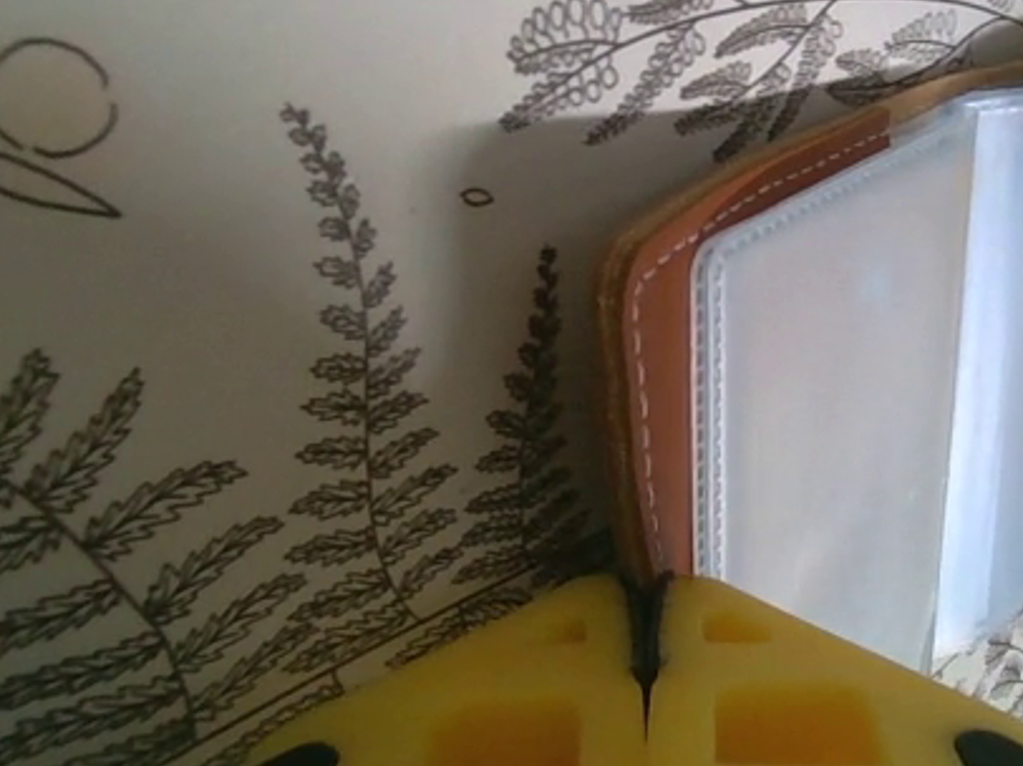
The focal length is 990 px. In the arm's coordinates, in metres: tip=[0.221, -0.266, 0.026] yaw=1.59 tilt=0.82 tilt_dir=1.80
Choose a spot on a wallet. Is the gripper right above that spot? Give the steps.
Wallet: pixel (873, 331)
Spot straight below the gripper: (554, 574)
Gap right in the image ≈ 0.042 m
Gap up in the image ≈ 0.018 m
Image right, in the arm's axes = (cos(yaw), sin(yaw)) = (cos(1.59), sin(1.59)) = (-0.019, 1.000)
Image up, in the arm's axes = (-sin(yaw), cos(yaw)) = (-1.000, -0.019)
Move = gap right × image right + gap up × image up = 0.042 × (-0.019, 1.000) + 0.018 × (-1.000, -0.019) = (-0.019, 0.042) m
Goal = tip + move = (0.221, -0.266) + (-0.019, 0.042) = (0.202, -0.224) m
Length of the move = √((-0.019)² + 0.042²) = 0.046 m
Lined up (within 0.02 m)? 0.046 ≥ 0.02, so no
